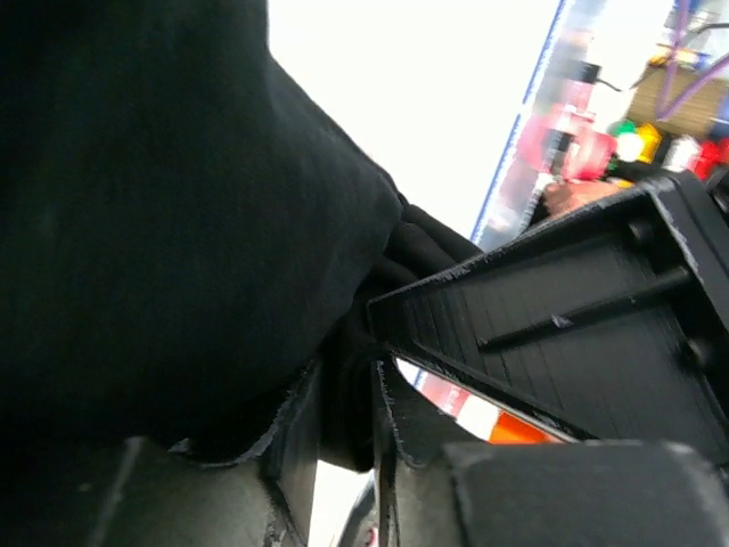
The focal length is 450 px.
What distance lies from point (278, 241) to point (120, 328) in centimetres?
3.7

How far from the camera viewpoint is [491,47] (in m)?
0.212

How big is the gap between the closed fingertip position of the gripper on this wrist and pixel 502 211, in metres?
0.333

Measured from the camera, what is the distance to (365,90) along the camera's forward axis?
0.118 metres

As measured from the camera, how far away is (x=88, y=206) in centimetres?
6.0

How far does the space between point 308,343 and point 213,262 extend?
0.139 feet

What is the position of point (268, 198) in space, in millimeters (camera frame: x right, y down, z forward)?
(-21, -16, 91)

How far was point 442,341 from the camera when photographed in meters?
0.116

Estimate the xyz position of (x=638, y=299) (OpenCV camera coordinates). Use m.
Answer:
(0.060, 0.005, 0.099)

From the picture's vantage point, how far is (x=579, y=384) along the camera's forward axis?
0.329 ft

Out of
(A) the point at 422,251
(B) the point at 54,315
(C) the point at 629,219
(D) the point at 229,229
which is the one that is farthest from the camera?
(A) the point at 422,251

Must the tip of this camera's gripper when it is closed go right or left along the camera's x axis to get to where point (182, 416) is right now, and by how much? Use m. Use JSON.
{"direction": "left", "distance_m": 0.032}

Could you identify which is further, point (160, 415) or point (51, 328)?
point (160, 415)

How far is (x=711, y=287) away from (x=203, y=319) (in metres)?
0.102

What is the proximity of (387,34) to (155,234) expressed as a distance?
83 mm

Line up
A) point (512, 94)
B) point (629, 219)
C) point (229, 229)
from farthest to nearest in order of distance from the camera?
1. point (512, 94)
2. point (629, 219)
3. point (229, 229)

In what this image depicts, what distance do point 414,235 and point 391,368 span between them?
0.048m

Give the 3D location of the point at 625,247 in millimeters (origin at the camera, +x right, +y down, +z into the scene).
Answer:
(61, -7, 106)

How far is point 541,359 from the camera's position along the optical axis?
10.5 cm

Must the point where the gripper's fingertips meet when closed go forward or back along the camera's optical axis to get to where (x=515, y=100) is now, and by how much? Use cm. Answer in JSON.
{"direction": "forward", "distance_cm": 16.4}

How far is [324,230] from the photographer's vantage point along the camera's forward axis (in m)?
0.114

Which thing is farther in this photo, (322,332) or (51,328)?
(322,332)

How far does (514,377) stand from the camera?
0.348 ft

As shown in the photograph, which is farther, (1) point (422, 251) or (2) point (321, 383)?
(1) point (422, 251)

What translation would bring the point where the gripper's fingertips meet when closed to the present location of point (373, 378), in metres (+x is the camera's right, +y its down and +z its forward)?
(0.008, 0.001, -0.035)

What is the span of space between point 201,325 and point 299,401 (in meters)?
0.026

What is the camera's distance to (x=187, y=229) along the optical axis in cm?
7.7
